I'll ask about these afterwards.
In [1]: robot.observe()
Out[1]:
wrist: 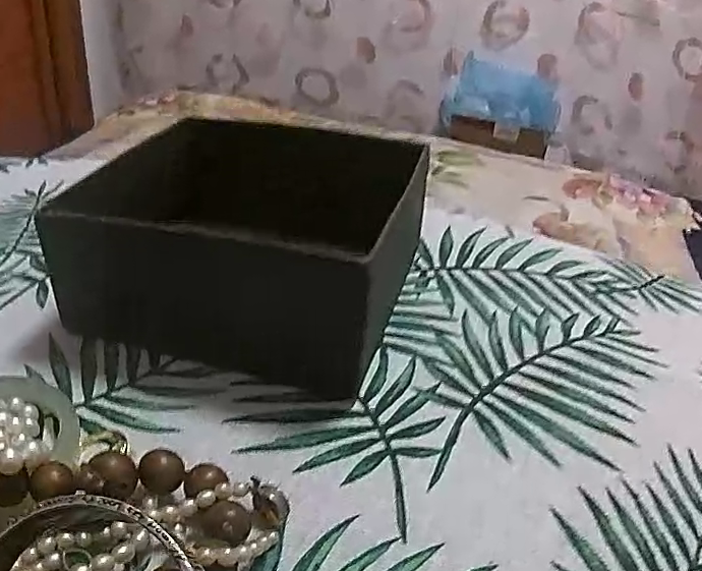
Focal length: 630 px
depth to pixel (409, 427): 211 millimeters
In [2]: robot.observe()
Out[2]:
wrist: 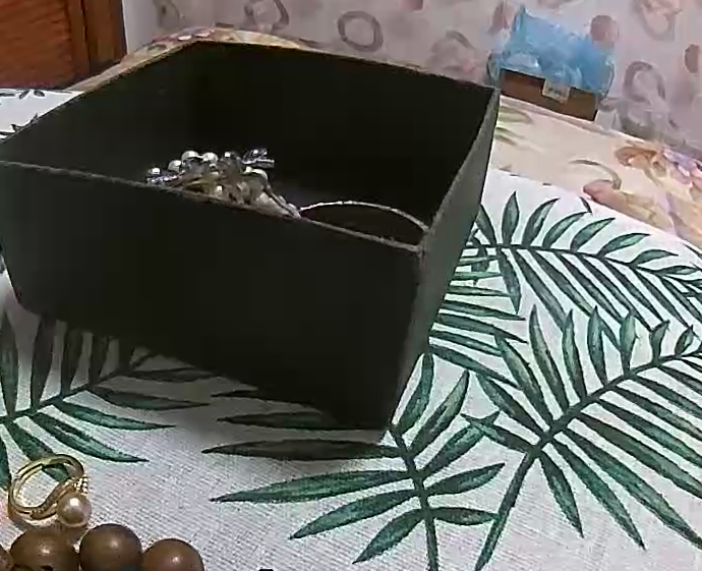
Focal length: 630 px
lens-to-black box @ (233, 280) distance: 147 millimeters
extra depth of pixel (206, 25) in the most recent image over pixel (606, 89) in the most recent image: 363 millimeters
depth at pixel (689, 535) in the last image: 145 millimeters
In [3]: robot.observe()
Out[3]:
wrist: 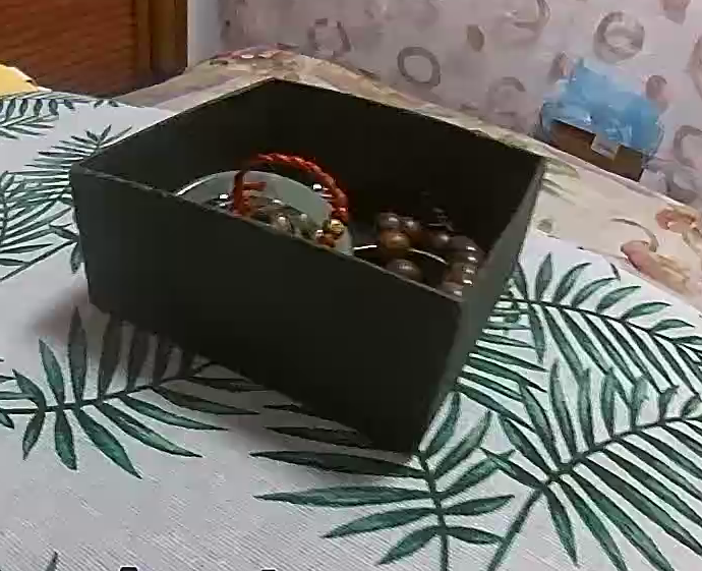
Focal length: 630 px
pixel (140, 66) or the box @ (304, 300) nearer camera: The box @ (304, 300)
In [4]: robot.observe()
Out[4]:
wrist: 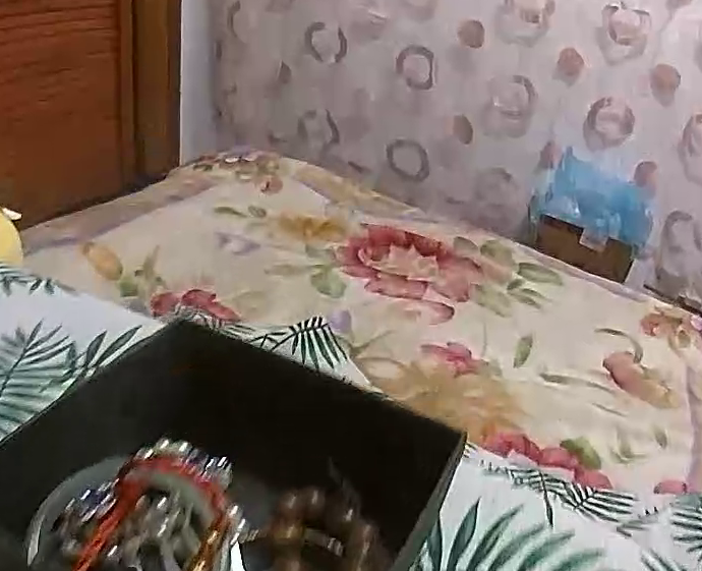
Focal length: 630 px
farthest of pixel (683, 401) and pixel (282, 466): Pixel (683, 401)
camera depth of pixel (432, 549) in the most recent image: 236 millimeters
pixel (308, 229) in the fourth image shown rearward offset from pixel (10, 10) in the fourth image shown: 311 millimeters
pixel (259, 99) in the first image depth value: 2199 millimeters
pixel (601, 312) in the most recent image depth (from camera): 1148 millimeters
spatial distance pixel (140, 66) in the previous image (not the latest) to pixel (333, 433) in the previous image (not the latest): 1339 millimeters
